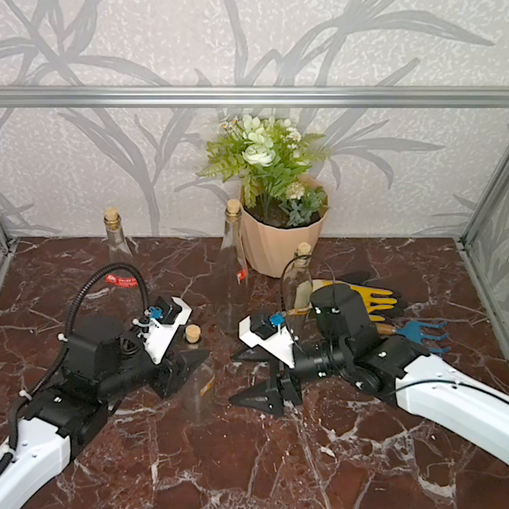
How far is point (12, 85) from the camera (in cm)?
95.7
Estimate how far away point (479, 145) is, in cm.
107.6
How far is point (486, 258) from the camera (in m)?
1.22
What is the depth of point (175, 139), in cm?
106.7
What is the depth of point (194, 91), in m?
0.98
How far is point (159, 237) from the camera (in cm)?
125.4
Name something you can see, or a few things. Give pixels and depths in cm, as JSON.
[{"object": "pink flower pot", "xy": [270, 250], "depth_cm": 105.7}, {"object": "green artificial plant", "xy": [273, 160], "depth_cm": 96.4}]
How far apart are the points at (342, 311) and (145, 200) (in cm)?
69.1
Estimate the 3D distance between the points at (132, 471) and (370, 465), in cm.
42.5
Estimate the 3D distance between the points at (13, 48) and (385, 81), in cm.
71.4
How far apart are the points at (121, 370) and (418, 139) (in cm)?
82.1
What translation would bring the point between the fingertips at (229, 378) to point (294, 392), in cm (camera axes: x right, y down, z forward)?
8.8, 0.6, -6.7
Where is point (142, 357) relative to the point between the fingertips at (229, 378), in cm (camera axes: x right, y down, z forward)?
-12.4, -4.1, -5.9
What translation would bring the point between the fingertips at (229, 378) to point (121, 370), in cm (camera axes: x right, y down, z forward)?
-14.9, -2.7, -8.1
